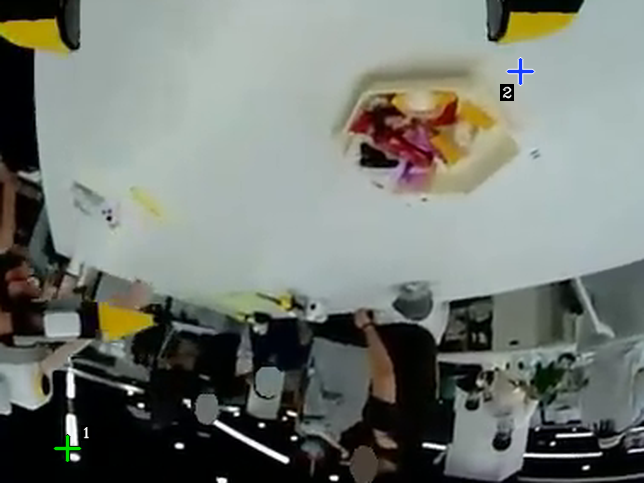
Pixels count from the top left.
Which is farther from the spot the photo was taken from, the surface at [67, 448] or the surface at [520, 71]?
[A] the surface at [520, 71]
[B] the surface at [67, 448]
[B]
